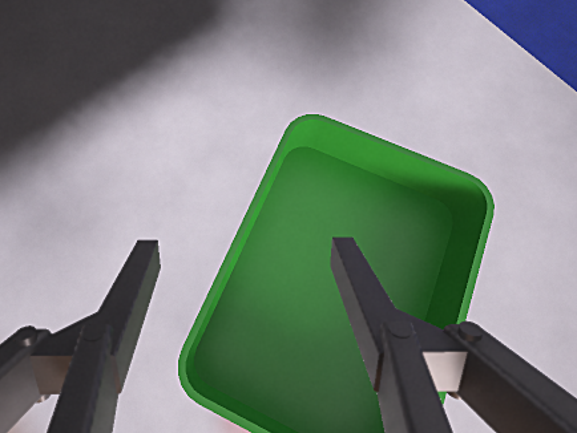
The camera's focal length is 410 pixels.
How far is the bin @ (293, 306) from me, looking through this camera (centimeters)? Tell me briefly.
The bin @ (293, 306) sits about 41.1 centimeters away.
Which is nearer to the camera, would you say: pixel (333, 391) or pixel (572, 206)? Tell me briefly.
Pixel (333, 391) is nearer the lens.
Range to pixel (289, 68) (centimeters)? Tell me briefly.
The depth is 48.1 centimeters.
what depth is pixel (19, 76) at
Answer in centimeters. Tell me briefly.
44.0 centimeters.
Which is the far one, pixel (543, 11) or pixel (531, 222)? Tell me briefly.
pixel (543, 11)
